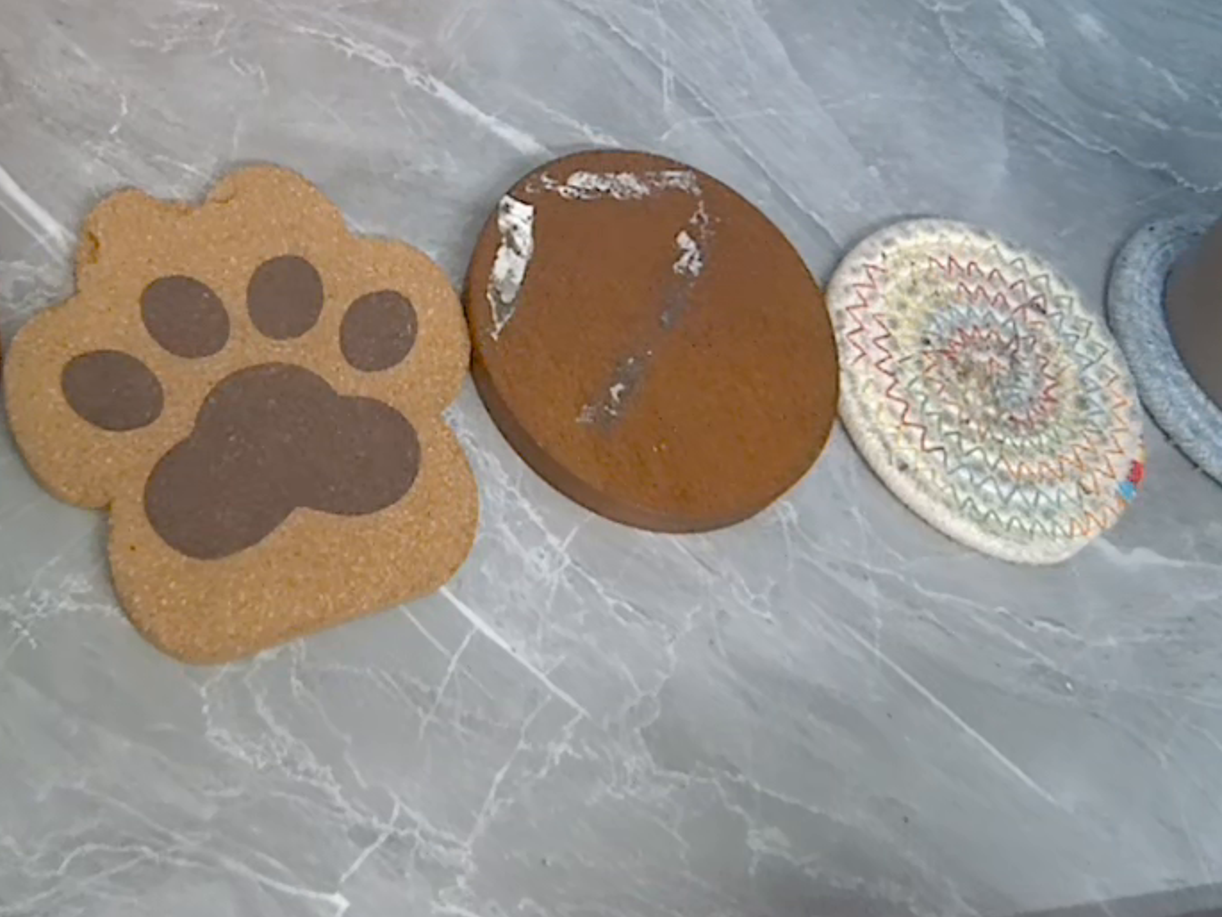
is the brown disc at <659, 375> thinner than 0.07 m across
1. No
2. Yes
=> 1
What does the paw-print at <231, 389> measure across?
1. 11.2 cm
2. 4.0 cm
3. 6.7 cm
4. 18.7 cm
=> 1
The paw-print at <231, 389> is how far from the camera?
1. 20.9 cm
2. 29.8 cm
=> 2
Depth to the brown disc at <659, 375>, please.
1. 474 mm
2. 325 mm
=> 2
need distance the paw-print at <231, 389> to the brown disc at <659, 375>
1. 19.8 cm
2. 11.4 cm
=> 2
